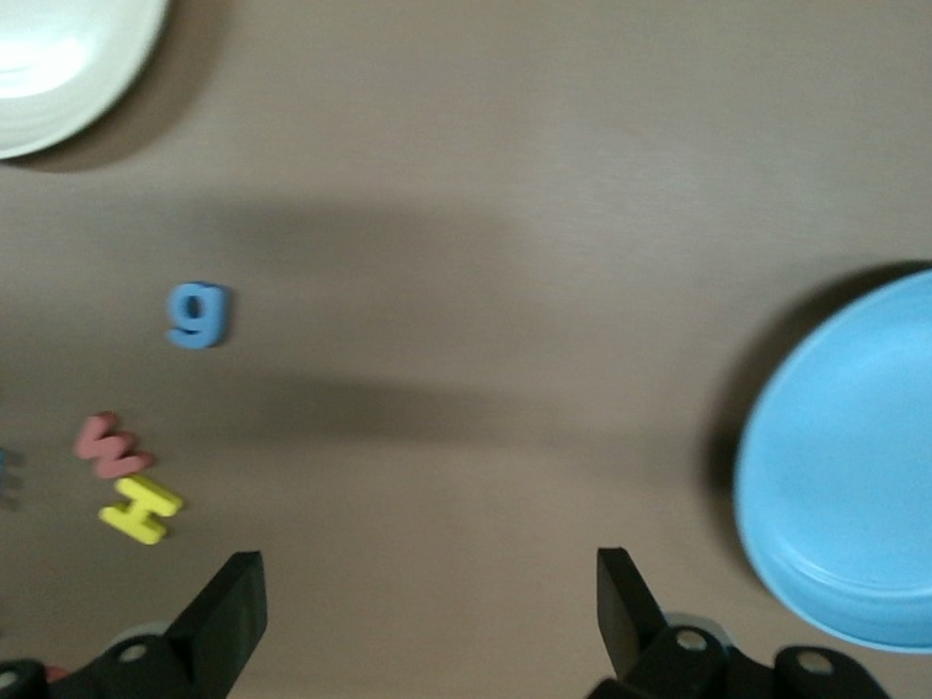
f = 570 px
The sideways correction needed to align the end effector with the blue plate seen at (861, 479) is 215 millimeters to the right.
In this image, the depth of the blue plate seen at (861, 479) is roughly 289 millimeters.
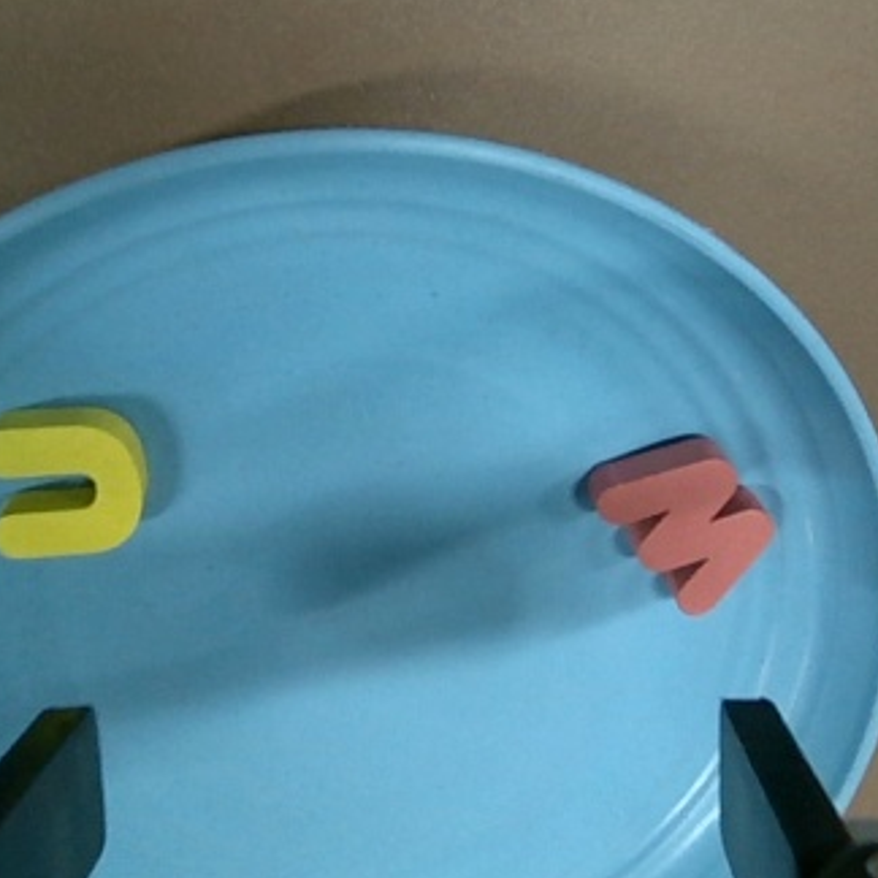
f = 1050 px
The sideways correction needed to align the end effector with the red letter seen at (686, 524) is 48 millimeters to the right.
In this image, the depth of the yellow letter seen at (120, 486) is roughly 168 millimeters.
